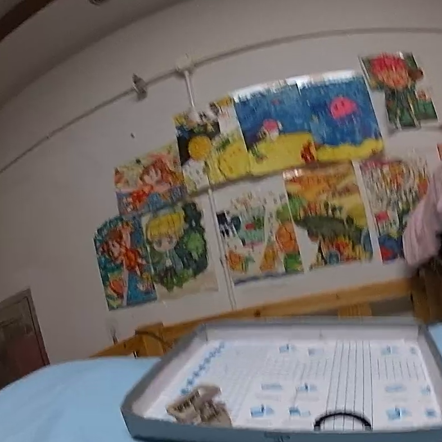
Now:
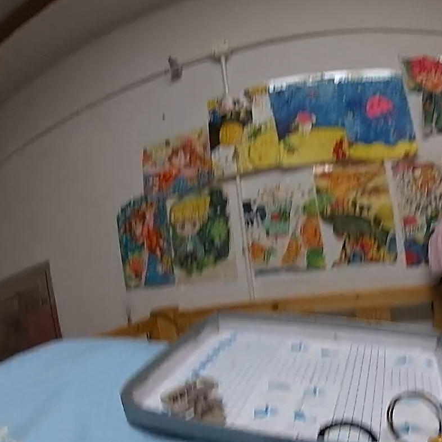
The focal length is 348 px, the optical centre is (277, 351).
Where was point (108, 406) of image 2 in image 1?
[108, 422]
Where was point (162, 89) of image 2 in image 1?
[129, 107]
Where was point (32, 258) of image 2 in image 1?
[14, 287]
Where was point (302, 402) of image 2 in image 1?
[296, 399]
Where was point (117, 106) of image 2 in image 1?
[86, 128]
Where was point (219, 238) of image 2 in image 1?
[196, 251]
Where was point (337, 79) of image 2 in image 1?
[300, 84]
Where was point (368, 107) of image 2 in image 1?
[333, 109]
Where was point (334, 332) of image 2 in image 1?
[319, 331]
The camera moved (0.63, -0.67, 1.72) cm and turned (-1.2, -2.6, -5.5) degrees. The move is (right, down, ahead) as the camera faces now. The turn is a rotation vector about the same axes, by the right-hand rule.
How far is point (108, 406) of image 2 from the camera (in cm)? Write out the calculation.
Same point in image 1: (108, 422)
Lens distortion: too large to triangulate
Depth by eye ≈ 38.4 cm
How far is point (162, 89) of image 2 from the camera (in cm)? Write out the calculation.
Same point in image 1: (129, 107)
Lens distortion: too large to triangulate
Depth by eye ≈ 109.5 cm
